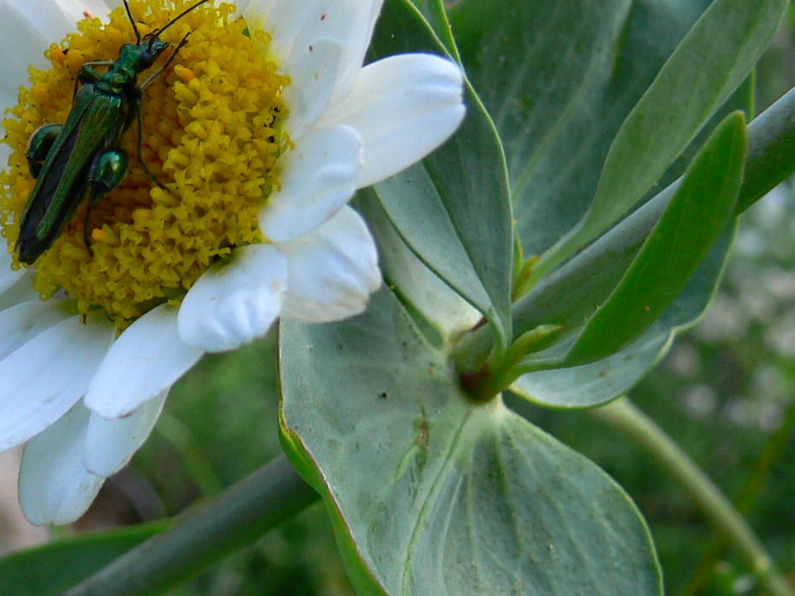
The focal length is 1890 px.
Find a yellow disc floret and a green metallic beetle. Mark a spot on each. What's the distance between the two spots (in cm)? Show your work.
Yellow disc floret: at (166, 165), depth ≈ 7.6 cm
Green metallic beetle: at (98, 122), depth ≈ 7.4 cm
Offset in the image plane ≈ 0.3 cm
Depth offset = 7.6 - 7.4 = 0.2 cm
Distance = √(offset in the image plane² + depth offset²) = √(0.3² + 0.2²) = 0.4 cm
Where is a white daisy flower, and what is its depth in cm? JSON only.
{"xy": [187, 140], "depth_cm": 7.6}
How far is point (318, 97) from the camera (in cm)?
7.2
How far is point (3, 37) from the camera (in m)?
0.08
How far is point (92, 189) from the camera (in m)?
0.07
